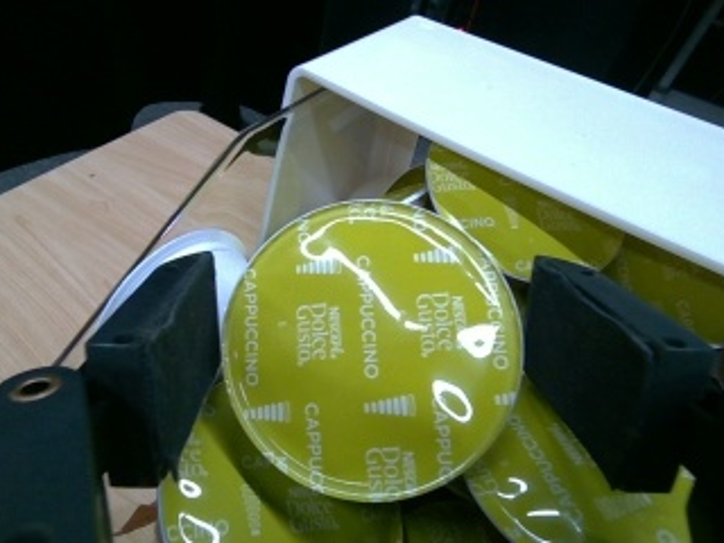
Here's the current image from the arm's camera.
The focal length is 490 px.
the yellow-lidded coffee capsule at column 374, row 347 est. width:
46 mm
